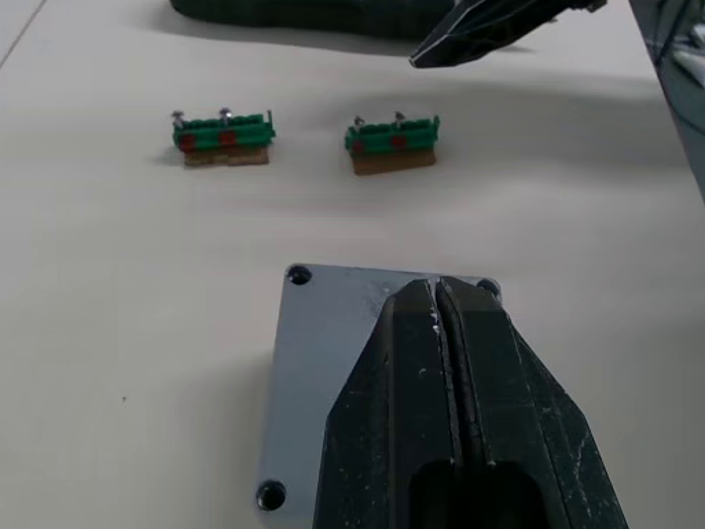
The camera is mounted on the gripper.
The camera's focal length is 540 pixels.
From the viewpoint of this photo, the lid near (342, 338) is 161 mm away.
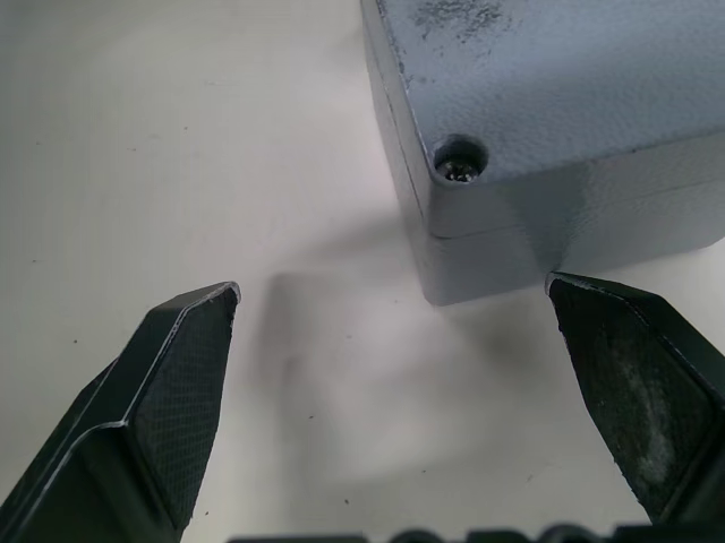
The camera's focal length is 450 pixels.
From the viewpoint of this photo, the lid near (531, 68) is 67 mm away.
